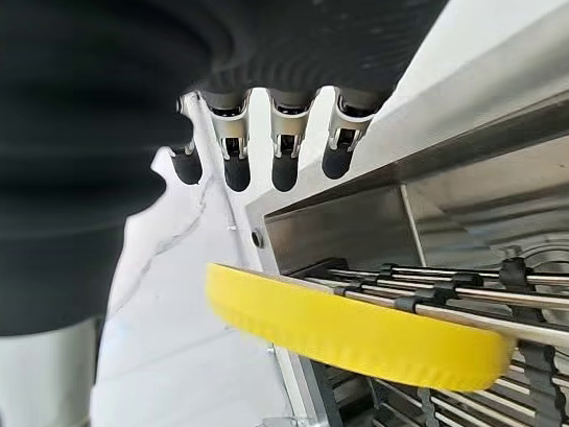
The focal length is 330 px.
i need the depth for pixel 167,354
Close to 0.491 m.
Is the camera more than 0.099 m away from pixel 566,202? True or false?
True
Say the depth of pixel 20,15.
Estimated at 0.038 m.
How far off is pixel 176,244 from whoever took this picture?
That's 0.506 m.
